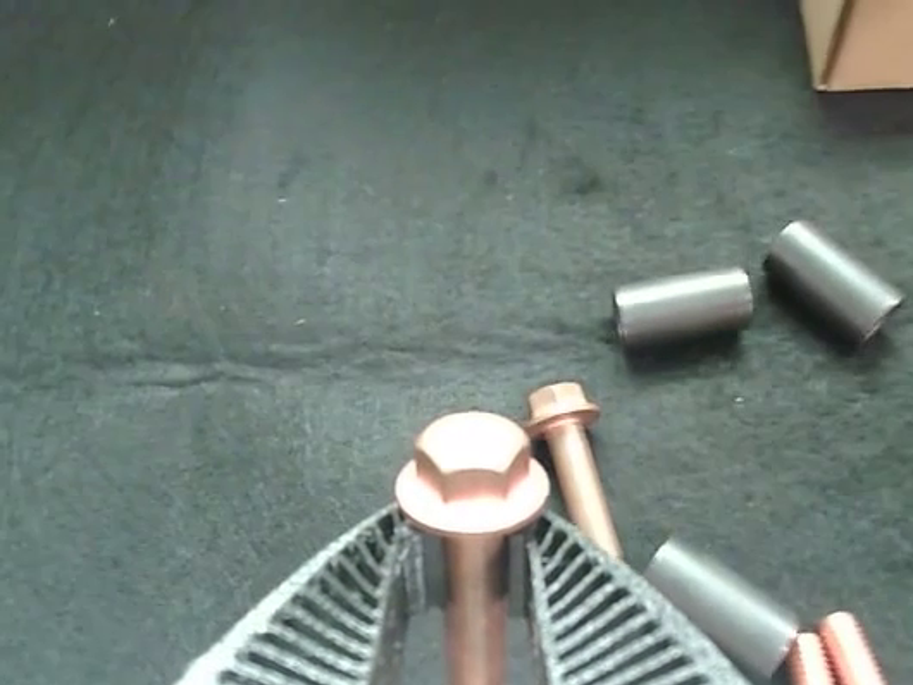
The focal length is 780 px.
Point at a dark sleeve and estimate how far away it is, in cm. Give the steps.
Position in the image: (724, 603)
Edge pixels: (653, 558), (786, 653)
Apparent size = sqrt((786 - 653)^2 + (653 - 558)^2) = 163 px
Actual size ≈ 3.5 cm
Distance from the camera = focal length * actual size / apparent size = 780 * 3.5 / 163 = 16.7 cm
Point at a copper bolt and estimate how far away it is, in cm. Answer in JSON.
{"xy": [469, 639], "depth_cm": 12.9}
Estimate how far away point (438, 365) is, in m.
0.22
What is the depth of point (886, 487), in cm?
20.2
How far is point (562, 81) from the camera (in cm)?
26.1
